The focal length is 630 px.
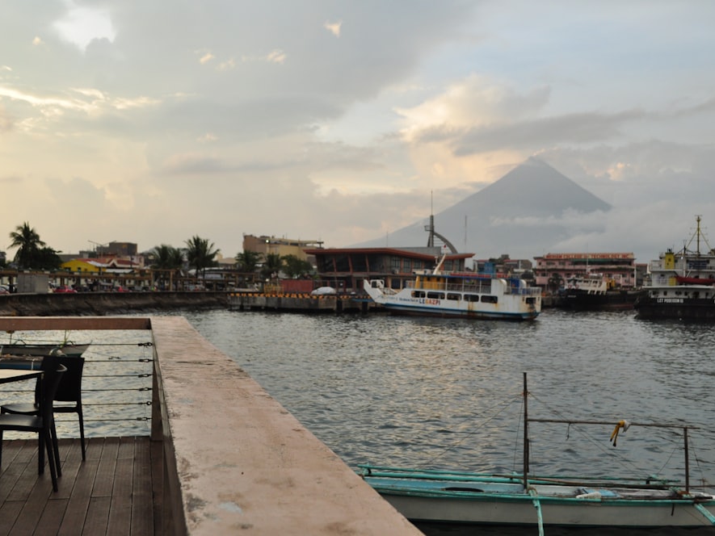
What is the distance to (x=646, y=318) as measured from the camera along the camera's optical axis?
2434 inches

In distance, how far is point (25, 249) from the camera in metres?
73.6

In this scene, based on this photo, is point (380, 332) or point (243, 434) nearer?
point (243, 434)

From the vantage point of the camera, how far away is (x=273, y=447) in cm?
270

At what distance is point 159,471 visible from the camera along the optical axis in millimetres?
4875

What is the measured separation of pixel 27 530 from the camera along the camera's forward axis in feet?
12.3

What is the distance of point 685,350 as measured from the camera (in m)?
35.2

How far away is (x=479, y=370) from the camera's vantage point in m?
25.9

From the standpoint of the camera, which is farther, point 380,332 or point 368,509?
point 380,332

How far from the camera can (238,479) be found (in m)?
2.22

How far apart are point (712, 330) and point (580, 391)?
1381 inches

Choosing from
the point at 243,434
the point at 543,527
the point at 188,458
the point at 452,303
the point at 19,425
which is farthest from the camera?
the point at 452,303

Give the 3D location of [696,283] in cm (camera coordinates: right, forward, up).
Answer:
(3407, 6221, -160)

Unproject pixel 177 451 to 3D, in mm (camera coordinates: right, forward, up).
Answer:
(-721, 2529, -737)

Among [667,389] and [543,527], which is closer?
[543,527]

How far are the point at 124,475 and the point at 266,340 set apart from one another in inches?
1276

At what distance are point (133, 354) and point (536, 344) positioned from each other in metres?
22.7

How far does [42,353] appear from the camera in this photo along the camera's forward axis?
1129 centimetres

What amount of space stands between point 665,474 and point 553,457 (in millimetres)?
2161

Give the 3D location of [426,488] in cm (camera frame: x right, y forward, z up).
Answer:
(96, 861, -304)

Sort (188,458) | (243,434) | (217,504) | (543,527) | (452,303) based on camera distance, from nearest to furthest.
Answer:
(217,504), (188,458), (243,434), (543,527), (452,303)

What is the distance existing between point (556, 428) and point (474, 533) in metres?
8.01

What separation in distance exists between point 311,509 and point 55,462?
3379 mm
